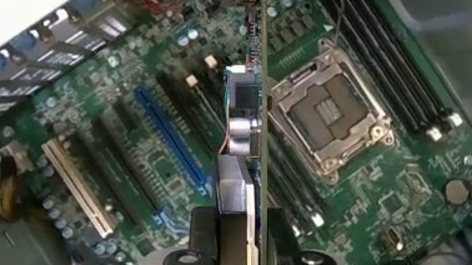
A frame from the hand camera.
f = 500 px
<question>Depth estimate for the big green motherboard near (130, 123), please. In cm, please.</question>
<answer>38.7 centimeters</answer>
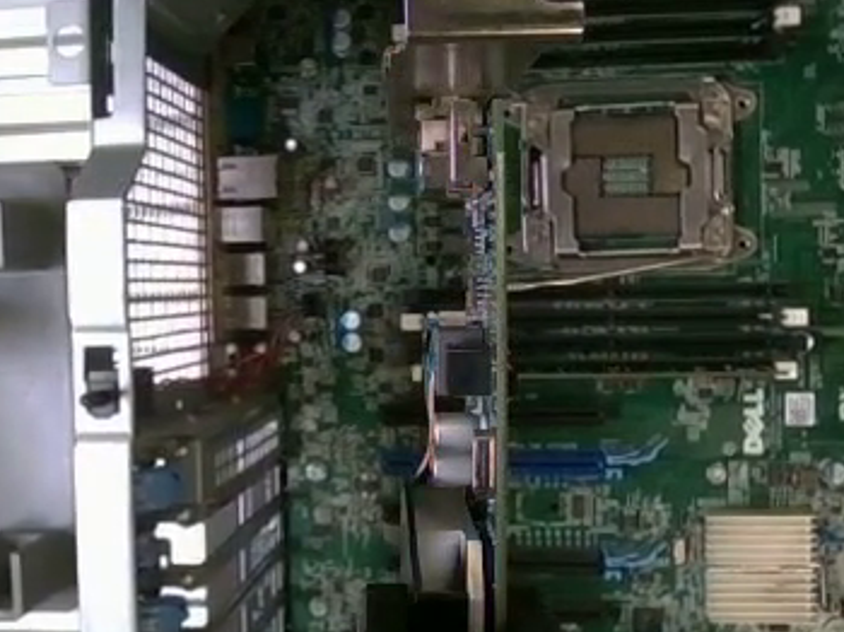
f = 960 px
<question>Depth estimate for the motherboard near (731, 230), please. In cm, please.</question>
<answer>37.6 centimeters</answer>
